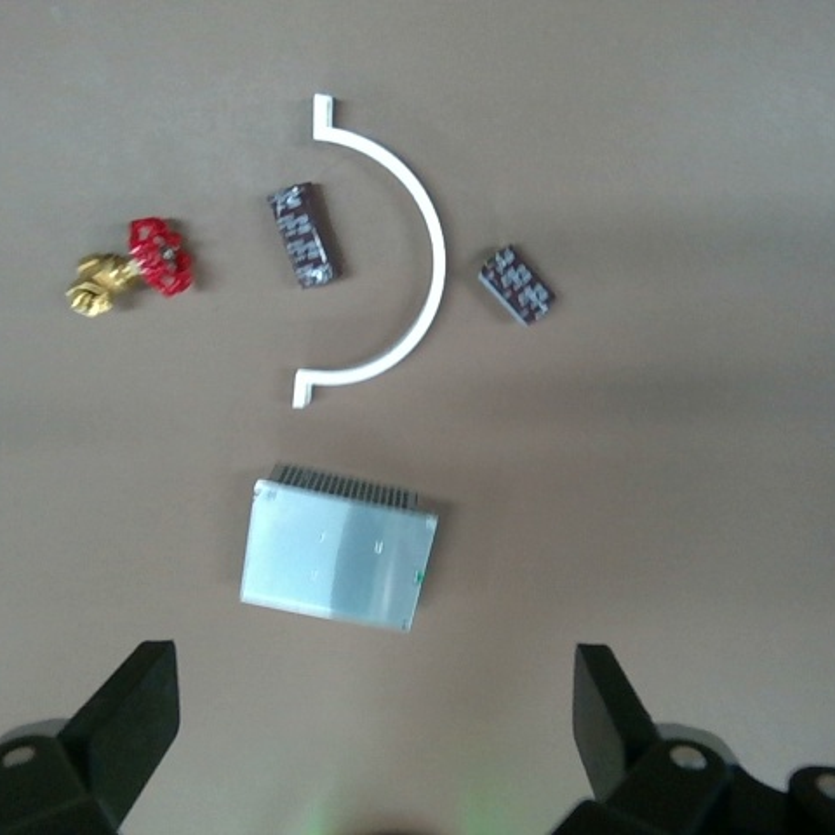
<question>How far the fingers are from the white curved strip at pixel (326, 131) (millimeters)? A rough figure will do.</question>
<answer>About 344mm.</answer>
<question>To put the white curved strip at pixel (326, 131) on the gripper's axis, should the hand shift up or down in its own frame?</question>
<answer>Up.</answer>
